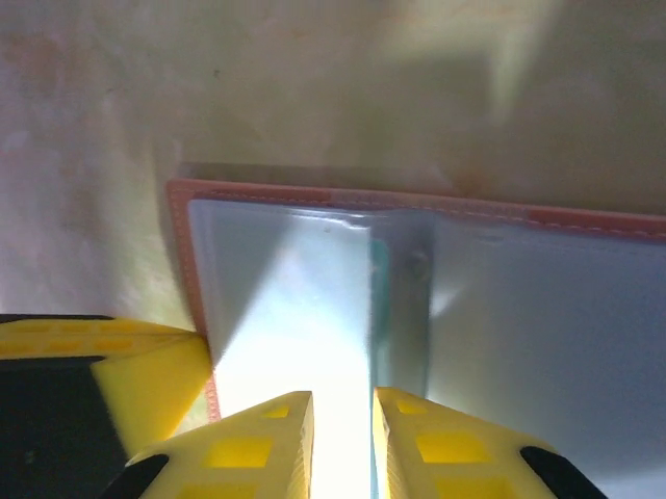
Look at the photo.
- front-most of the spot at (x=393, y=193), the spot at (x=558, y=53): The spot at (x=558, y=53).
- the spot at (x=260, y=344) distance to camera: 12.1 cm.
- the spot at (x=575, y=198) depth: 7.2 cm.
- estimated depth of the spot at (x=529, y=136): 7.3 cm.
